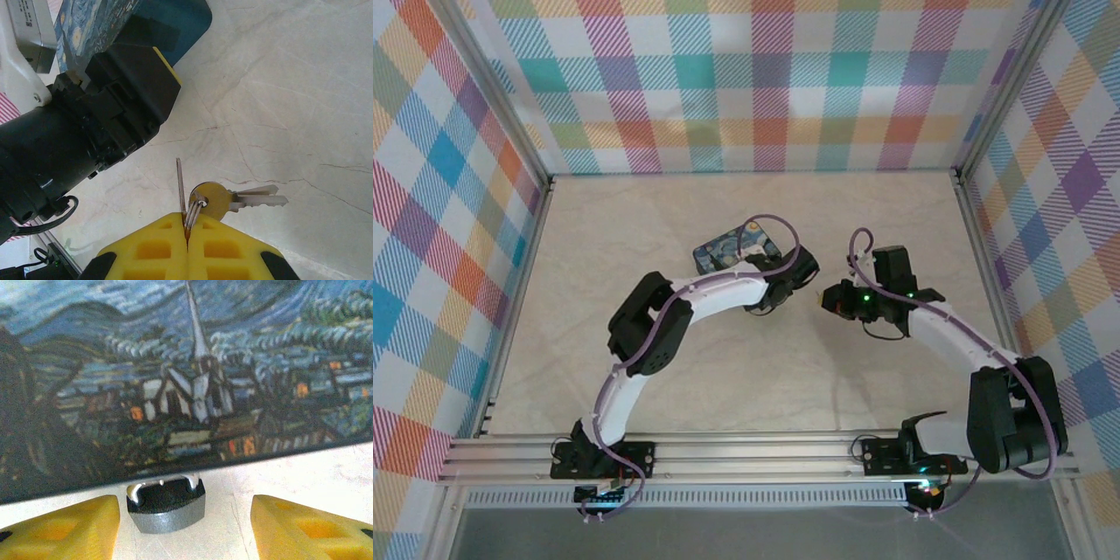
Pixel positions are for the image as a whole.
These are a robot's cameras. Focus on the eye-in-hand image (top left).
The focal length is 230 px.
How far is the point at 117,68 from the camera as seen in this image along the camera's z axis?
5.61 inches

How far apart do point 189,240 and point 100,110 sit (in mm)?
90

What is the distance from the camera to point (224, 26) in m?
0.20

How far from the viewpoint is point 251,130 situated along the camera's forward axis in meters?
0.18

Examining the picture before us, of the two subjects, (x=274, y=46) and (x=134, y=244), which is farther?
(x=274, y=46)

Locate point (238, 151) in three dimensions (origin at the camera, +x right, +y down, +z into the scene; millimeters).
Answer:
(45, 9, 191)

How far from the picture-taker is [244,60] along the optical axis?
0.609ft

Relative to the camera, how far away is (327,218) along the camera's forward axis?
5.74 inches

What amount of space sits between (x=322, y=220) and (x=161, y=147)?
6.63 inches

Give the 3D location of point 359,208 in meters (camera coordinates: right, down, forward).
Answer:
(0.104, 0.040, 0.134)

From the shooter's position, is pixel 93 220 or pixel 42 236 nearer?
pixel 93 220

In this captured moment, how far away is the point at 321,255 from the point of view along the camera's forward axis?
149 mm

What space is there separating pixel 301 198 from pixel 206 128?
9.7 cm

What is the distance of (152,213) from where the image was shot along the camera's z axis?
10.80 inches

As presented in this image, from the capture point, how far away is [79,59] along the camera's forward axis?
234 mm

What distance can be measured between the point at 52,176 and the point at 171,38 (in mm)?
151

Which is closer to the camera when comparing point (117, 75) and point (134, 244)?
point (134, 244)
